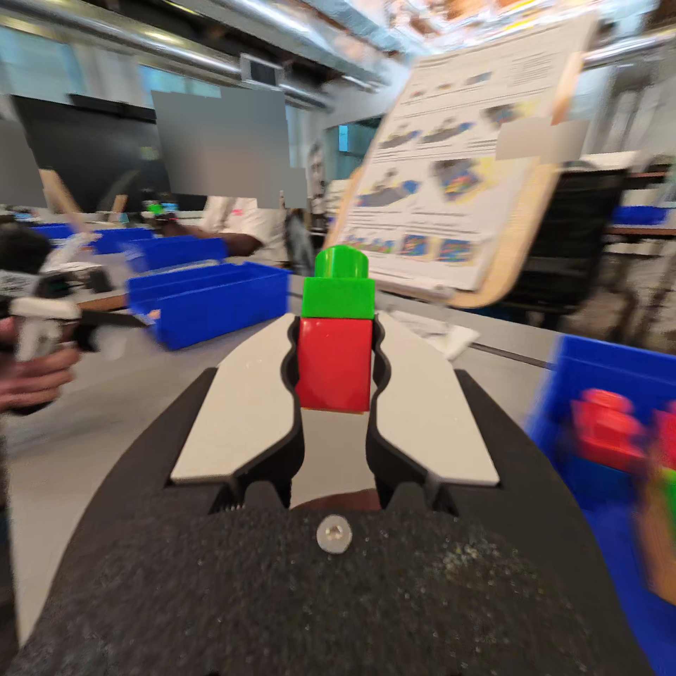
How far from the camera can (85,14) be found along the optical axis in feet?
9.727

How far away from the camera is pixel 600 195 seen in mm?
1267

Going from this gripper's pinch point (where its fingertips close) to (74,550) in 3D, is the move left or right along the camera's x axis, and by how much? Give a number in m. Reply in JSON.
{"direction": "left", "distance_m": 0.046}

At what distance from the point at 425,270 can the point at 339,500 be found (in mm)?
331

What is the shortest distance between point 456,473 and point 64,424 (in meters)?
0.469

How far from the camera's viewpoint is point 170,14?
3578 millimetres

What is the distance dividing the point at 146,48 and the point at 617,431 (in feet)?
17.734

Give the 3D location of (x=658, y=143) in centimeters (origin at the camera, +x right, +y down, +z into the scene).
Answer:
(411.7, -249.4, 364.3)

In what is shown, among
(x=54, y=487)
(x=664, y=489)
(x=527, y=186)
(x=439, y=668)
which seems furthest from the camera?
(x=527, y=186)

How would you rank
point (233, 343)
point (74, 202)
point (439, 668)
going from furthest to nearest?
point (74, 202)
point (233, 343)
point (439, 668)

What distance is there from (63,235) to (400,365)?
7.151ft

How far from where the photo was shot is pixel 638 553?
0.212 meters

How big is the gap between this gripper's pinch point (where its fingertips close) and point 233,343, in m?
0.453

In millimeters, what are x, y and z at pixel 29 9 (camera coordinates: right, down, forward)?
(-2989, -3184, 2750)

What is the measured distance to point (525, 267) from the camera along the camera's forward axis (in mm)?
1526

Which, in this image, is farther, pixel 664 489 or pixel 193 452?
pixel 664 489

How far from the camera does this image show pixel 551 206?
1.378 metres

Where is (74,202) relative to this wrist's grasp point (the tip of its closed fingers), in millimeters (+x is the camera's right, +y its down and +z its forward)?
(-2778, -1422, 2848)

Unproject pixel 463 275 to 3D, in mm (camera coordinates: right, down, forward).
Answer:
(175, -87, 395)

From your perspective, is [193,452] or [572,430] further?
[572,430]

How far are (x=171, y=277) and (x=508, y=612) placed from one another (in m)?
0.762

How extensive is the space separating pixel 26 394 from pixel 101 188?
3.913 metres

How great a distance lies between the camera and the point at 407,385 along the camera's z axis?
86mm

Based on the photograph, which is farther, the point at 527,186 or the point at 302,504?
the point at 527,186

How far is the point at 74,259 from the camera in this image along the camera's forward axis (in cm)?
127.9

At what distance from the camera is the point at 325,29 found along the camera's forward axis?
3557 mm

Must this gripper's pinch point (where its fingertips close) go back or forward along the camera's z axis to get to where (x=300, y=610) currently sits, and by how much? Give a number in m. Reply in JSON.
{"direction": "back", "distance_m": 0.102}
